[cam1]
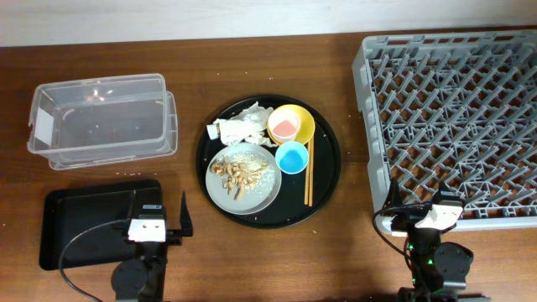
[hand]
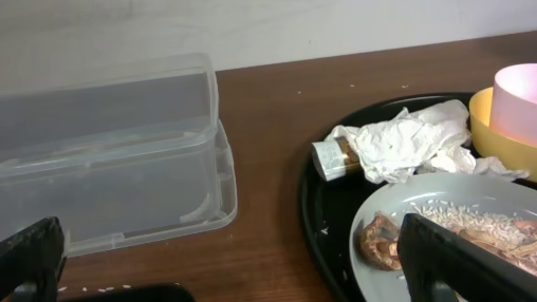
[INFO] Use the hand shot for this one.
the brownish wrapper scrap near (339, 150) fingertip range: 259 millimetres
